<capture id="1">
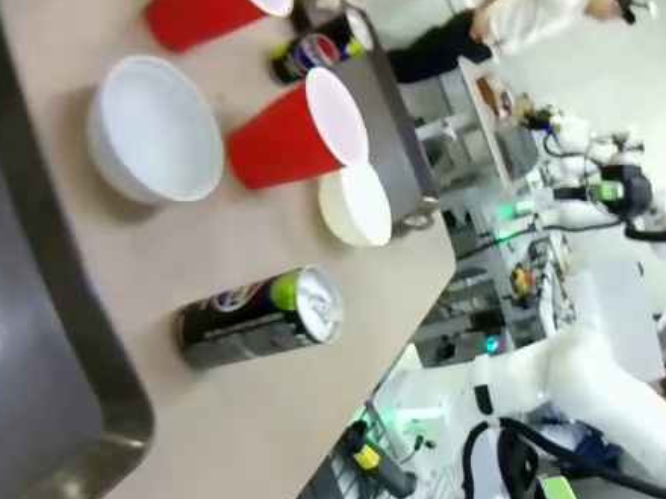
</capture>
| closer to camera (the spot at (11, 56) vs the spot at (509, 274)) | The spot at (11, 56). |
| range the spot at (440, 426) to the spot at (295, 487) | 0.632 metres. |
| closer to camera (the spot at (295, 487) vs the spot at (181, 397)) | The spot at (181, 397). |
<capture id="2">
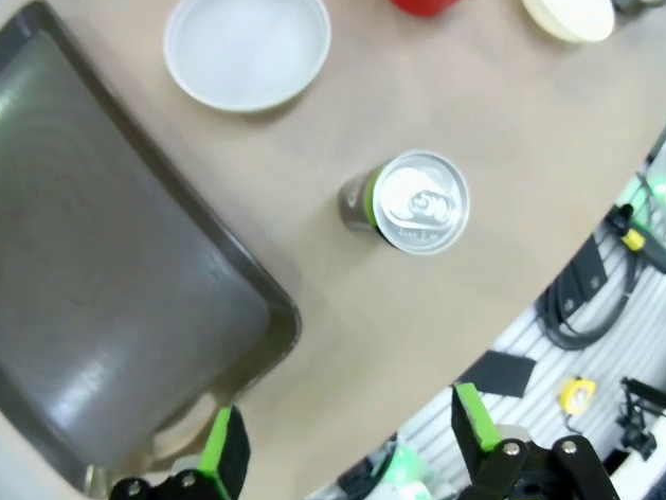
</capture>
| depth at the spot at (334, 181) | 0.300 metres. |
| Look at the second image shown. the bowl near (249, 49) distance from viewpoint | 0.260 metres. |
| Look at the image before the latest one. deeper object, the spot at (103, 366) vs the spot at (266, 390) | The spot at (266, 390). |
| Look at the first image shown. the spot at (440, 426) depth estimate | 1.050 metres. |
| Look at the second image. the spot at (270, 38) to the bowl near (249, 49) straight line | 0.019 metres. |
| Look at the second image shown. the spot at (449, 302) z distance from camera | 0.337 metres. |
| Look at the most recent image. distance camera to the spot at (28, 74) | 0.218 metres. |
